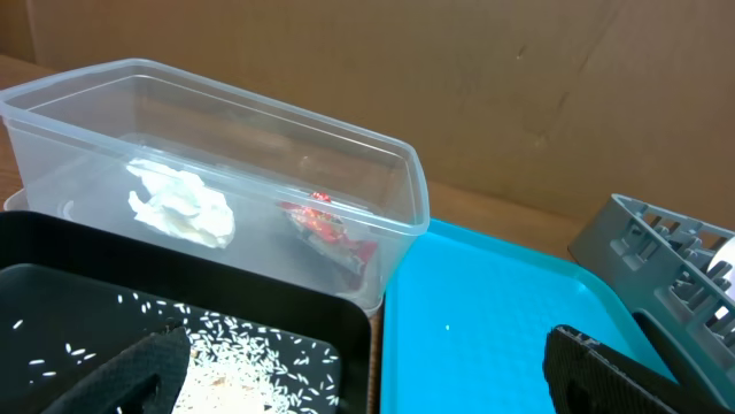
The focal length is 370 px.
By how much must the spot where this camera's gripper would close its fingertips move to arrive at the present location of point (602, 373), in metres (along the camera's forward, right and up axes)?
(-0.022, 0.047, 0.001)

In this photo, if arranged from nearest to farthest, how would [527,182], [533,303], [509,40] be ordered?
[533,303], [509,40], [527,182]

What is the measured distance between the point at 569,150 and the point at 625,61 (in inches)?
5.78

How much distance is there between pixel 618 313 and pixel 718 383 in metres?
0.110

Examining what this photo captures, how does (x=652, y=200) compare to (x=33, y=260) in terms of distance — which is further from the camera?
(x=652, y=200)

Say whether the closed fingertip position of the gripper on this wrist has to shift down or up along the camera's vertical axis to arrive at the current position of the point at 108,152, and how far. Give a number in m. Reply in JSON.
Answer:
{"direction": "up", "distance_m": 0.070}

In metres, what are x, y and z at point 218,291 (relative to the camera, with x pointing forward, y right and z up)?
(0.273, -0.110, -0.061)

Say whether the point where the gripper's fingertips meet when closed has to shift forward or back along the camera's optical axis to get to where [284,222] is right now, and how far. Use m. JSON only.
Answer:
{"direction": "forward", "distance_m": 0.174}

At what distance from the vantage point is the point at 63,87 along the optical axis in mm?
291

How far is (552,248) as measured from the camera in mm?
563

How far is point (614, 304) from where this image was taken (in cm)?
45.3

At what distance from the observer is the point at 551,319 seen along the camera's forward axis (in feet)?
1.336

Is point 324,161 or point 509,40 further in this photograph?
point 509,40

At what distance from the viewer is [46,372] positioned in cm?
21.1

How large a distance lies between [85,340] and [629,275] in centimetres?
55.4

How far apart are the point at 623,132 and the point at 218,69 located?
0.643 meters

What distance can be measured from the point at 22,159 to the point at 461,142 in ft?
1.743

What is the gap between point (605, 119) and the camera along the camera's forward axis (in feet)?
1.928

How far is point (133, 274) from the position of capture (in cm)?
26.9

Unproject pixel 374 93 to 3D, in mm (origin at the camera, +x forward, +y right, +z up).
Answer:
(569, 9, 174)

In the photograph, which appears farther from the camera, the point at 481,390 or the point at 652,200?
the point at 652,200

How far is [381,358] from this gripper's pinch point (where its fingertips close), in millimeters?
220

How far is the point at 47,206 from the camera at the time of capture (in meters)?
0.287

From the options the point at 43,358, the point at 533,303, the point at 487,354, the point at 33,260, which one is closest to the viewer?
the point at 43,358

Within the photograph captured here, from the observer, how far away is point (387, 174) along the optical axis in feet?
1.434

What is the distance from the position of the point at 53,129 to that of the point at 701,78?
785 millimetres

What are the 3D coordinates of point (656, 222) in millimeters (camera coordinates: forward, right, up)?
(552, 430, -22)
